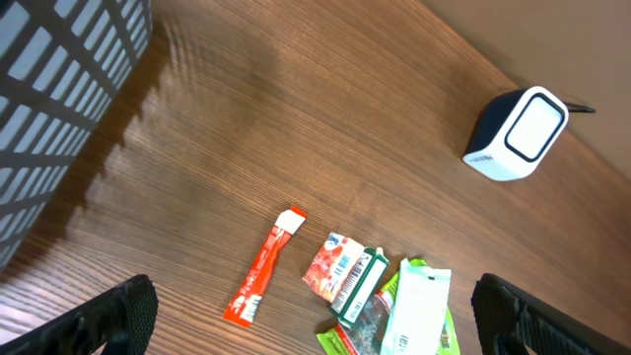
In this photo, which way should my eyes move to go from the long red packet located at 240,314 to the snack packet located at 336,257, left or right? Answer in JSON. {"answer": "right"}
In the camera's view, should the gripper head left or right to get from the snack packet located at 336,257 to the long red packet located at 240,314? Answer in JSON. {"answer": "left"}
